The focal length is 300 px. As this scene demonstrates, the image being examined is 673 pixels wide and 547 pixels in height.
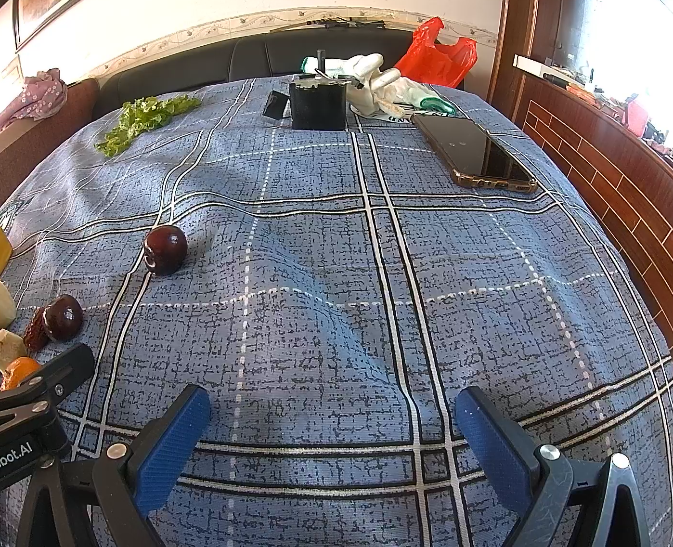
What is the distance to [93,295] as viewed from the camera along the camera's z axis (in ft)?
0.463

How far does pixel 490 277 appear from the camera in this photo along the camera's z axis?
143mm

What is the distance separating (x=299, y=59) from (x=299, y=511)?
4.816 feet

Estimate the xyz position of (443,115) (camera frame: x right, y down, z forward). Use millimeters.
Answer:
(134, -204, 320)

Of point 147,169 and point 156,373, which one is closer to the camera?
point 156,373

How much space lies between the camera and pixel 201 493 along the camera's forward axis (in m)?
0.080

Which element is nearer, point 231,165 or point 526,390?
point 526,390

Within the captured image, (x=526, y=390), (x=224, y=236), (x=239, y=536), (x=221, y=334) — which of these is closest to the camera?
(x=239, y=536)

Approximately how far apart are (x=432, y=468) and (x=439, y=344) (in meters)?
0.055

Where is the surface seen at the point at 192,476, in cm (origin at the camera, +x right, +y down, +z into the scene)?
(-5.6, 7.7, 8.4)

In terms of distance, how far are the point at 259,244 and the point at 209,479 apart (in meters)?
0.118

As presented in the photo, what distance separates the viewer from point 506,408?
0.095 metres

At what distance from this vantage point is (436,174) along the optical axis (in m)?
0.218

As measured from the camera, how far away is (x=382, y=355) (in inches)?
4.78

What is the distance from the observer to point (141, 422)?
96 millimetres

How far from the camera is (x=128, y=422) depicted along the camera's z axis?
0.312ft

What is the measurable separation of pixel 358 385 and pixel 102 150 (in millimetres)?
475

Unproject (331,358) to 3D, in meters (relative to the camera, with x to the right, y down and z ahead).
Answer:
(-0.002, 0.034, 0.116)

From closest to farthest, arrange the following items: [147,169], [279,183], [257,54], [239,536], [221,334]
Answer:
[239,536] < [221,334] < [279,183] < [147,169] < [257,54]

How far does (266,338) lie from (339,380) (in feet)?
0.122

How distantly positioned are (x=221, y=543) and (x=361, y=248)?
158mm

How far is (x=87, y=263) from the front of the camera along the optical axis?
16.0 centimetres

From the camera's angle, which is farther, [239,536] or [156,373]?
[156,373]
